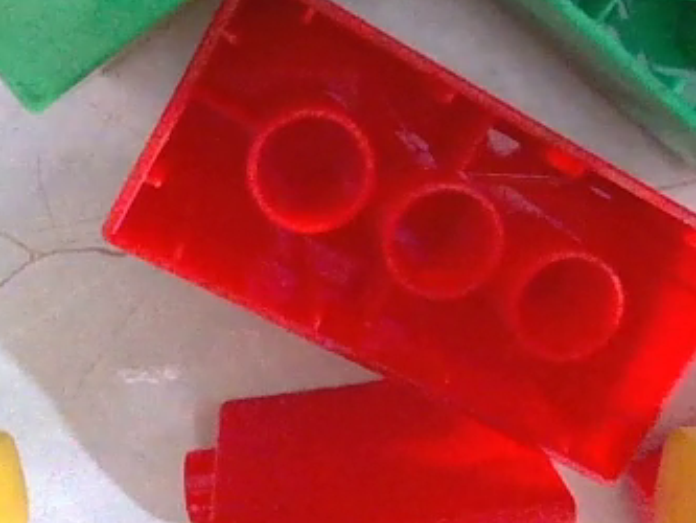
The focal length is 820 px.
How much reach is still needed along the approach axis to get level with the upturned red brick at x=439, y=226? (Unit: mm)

11 mm

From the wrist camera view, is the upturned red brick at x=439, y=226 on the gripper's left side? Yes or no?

no

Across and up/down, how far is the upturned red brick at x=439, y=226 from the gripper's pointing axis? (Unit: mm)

right by 11 mm / up by 26 mm

